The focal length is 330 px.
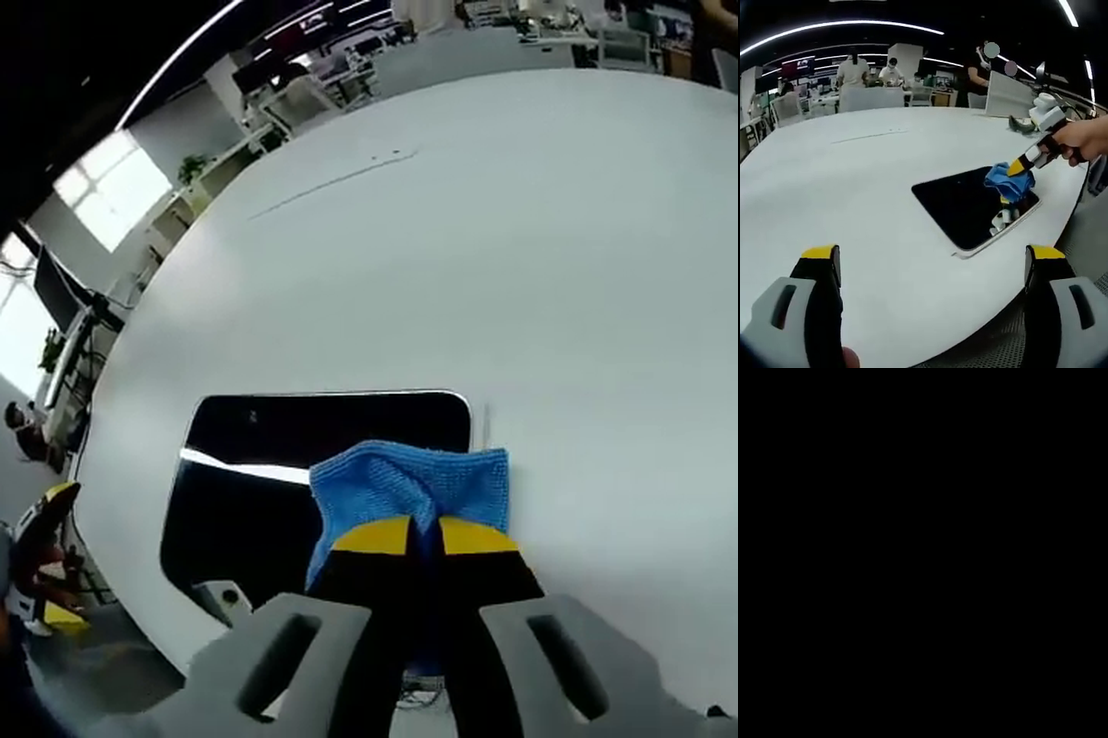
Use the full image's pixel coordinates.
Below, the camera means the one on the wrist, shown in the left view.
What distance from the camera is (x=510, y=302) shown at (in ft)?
0.560

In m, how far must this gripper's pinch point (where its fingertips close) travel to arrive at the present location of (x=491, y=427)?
0.046

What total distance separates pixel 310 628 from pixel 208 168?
14.246 ft

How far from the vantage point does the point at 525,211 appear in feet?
0.677

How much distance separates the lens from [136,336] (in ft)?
1.688

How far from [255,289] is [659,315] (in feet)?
1.130

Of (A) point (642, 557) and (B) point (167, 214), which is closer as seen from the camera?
(A) point (642, 557)

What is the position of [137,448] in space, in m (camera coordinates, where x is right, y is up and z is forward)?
(-0.271, -0.088, 0.296)

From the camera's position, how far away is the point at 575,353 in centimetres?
13.8

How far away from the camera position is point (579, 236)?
17.2 cm

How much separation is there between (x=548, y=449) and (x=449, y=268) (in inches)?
5.36

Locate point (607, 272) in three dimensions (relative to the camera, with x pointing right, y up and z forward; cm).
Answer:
(14.0, 6.0, 15.0)

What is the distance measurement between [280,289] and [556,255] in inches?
9.26

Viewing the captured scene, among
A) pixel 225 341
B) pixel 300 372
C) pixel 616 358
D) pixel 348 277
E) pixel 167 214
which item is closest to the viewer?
pixel 616 358

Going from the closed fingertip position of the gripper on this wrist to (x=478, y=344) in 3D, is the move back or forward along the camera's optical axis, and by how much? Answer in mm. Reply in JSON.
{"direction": "forward", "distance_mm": 42}

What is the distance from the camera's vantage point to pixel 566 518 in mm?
105

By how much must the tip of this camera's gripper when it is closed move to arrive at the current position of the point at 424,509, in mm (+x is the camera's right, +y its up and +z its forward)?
(-7, 9, -22)

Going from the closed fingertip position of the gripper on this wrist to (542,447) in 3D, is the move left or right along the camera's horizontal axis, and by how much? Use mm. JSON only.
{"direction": "right", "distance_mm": 50}

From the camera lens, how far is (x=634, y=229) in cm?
15.3

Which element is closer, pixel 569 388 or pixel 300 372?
pixel 569 388

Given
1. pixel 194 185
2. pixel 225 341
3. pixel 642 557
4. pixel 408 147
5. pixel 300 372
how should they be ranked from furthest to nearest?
pixel 194 185
pixel 408 147
pixel 225 341
pixel 300 372
pixel 642 557

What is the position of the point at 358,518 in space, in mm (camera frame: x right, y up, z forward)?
(-5, -59, 118)

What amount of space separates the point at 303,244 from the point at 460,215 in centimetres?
17.1

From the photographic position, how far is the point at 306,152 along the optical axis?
0.617 meters

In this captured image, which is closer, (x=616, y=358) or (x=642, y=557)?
(x=642, y=557)

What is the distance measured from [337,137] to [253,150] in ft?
12.317

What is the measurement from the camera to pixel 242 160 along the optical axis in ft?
10.742
